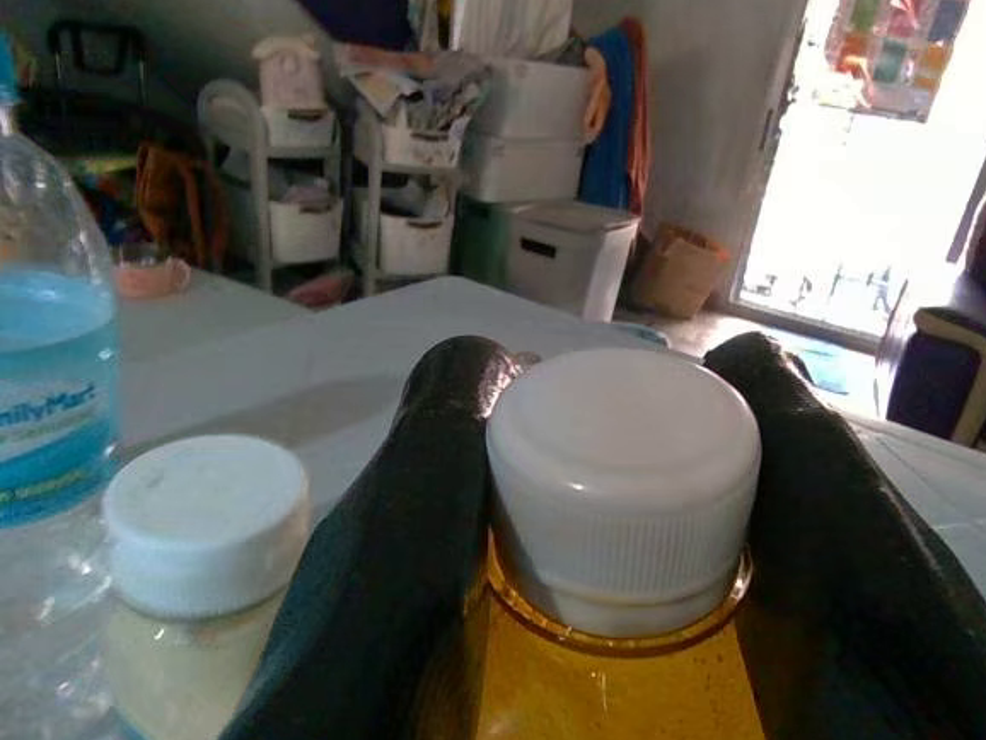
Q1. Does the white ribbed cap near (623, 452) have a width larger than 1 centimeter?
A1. yes

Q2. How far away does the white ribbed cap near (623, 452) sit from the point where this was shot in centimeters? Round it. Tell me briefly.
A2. The range from the camera to the white ribbed cap near (623, 452) is 6 centimeters.

